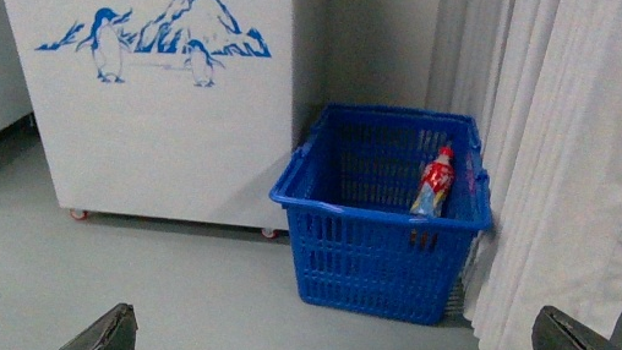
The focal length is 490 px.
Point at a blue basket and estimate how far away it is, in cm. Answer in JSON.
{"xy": [370, 257], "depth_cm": 76.7}
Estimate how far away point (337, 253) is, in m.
0.780
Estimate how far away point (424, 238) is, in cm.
73.0
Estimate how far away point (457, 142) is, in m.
0.937
